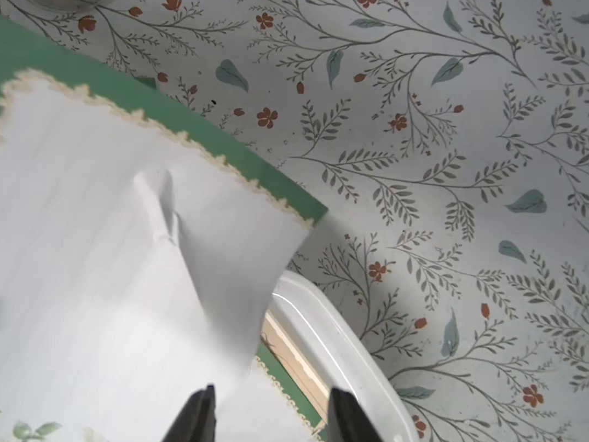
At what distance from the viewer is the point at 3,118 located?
9.4 centimetres

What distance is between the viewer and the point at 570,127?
31.3 centimetres

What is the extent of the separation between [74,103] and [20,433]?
0.402ft

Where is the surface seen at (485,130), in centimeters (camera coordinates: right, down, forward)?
(15.6, -7.1, 30.8)

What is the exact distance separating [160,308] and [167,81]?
0.734 ft

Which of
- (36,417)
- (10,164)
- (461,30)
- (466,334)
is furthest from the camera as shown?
(461,30)

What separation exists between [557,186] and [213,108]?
0.28 m

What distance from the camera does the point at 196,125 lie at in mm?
109

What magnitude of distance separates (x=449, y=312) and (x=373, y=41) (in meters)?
0.21

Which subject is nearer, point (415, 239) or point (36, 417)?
point (36, 417)

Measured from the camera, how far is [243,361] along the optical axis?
140 millimetres

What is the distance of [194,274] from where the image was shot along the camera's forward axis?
12.3cm

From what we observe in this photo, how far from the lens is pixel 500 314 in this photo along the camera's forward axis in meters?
0.29

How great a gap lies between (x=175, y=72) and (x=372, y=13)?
17.5 cm

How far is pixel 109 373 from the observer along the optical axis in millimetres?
138

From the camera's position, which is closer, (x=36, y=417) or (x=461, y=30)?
(x=36, y=417)

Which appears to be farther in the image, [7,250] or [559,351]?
[559,351]

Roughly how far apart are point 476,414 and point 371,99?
0.24 m

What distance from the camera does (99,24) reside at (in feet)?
0.97

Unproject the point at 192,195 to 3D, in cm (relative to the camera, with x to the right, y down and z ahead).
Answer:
(-3.3, -0.8, 11.7)

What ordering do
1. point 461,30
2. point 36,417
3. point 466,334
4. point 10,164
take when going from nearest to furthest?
point 10,164 < point 36,417 < point 466,334 < point 461,30

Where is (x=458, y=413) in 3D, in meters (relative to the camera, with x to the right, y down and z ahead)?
(0.119, 0.130, 0.283)

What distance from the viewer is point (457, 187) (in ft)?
0.99
